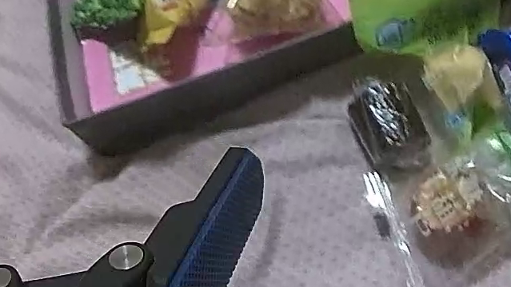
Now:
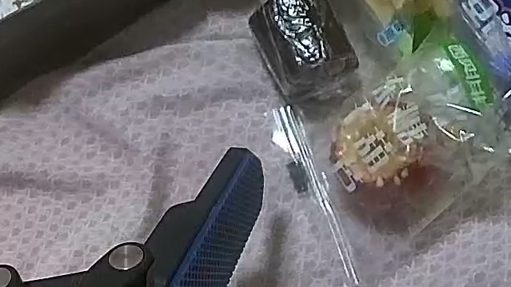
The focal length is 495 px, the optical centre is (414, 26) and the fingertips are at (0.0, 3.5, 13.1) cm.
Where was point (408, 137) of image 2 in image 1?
[470, 197]
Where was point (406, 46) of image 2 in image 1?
[467, 131]
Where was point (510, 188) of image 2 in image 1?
out of view
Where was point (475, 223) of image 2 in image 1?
out of view
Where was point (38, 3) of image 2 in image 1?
[178, 85]
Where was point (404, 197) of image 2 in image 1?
[464, 241]
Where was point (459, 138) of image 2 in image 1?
[505, 199]
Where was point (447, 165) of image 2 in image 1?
[496, 219]
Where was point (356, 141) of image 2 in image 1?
[432, 200]
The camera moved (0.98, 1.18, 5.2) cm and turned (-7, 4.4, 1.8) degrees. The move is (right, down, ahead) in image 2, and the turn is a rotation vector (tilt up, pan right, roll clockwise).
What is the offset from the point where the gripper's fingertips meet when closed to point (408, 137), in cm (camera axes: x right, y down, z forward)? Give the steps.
Same point in image 1: (470, 197)
Lens distortion: too large to triangulate
Estimated depth: about 12.1 cm
Right of the camera = (x - centre x) * depth / focal length = (408 - 414) * 12.1 / 495 = -0.1 cm
Down from the camera = (y - centre y) * depth / focal length = (137 - 26) * 12.1 / 495 = 2.7 cm
Offset = (right, down, depth) - fingertips = (-0.1, 2.7, 12.1) - (0.0, 3.5, 13.1) = (-0.1, -0.8, -1.0) cm
If I closed now, would that point be between the fingertips? yes
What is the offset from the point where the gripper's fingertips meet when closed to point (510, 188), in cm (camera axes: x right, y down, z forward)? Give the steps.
Same point in image 1: out of view, so can't triangulate
Estimated depth: about 14.8 cm
Right of the camera: about 3.0 cm
Down from the camera: about 5.1 cm
Offset = (right, down, depth) - fingertips = (3.0, 5.1, 14.8) - (0.0, 3.5, 13.1) = (3.0, 1.6, 1.7) cm
If I closed now, would that point be between the fingertips? no
